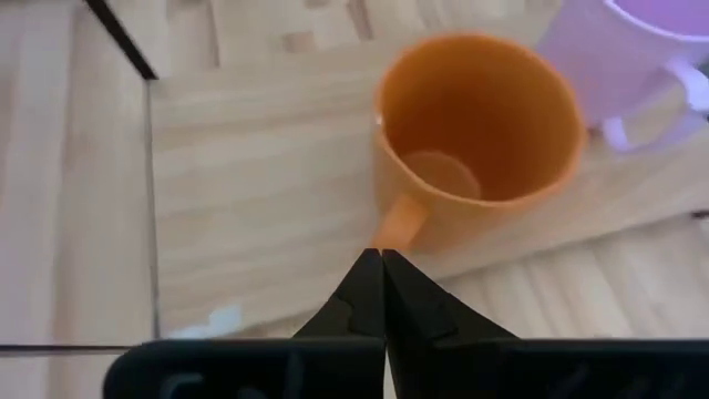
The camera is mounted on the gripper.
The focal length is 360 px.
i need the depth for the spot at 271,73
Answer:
28.7 centimeters
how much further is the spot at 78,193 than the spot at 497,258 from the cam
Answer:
6.5 centimeters
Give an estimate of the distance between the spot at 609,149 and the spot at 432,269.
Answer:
16.2 centimeters
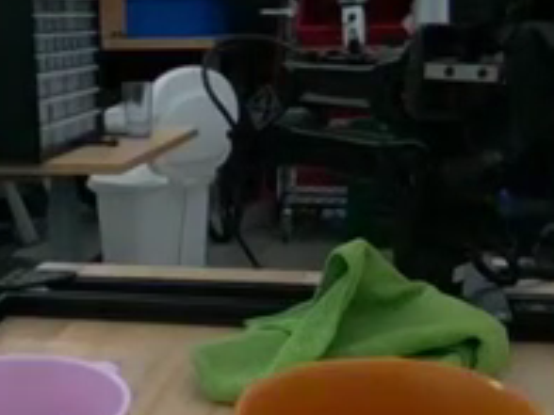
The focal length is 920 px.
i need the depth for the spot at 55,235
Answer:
305.0 centimeters
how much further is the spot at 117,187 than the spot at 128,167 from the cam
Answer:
57.7 centimeters
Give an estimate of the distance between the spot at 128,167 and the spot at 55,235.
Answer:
89.4 centimeters
